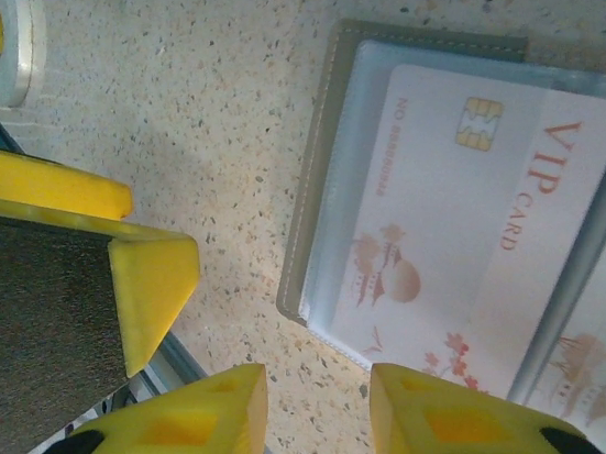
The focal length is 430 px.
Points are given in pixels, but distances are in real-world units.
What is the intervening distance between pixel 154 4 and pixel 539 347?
225 mm

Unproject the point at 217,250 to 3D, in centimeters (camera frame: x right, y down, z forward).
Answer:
(-4.0, 1.1, 20.2)

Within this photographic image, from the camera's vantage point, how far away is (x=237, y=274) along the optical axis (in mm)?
193

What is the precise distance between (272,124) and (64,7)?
9.13 inches

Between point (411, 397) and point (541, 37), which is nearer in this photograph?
point (411, 397)

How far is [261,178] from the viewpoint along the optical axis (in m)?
0.17

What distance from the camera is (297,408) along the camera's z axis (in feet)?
0.58

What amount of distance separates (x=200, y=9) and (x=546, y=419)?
19.6 centimetres

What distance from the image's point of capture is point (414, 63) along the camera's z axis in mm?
118

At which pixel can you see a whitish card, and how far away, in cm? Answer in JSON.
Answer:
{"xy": [475, 210], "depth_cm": 10.5}

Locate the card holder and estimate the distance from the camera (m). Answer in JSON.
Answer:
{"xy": [327, 177], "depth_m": 0.148}

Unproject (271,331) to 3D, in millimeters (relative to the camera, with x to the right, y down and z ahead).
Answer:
(-13, 44, 181)

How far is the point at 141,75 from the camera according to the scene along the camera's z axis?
0.23 m

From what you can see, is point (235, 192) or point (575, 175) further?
point (235, 192)

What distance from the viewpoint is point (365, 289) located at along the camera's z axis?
0.13 metres

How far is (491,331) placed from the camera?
0.348ft

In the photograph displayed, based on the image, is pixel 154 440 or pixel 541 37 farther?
pixel 541 37

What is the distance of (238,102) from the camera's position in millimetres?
179

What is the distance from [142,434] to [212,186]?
143mm
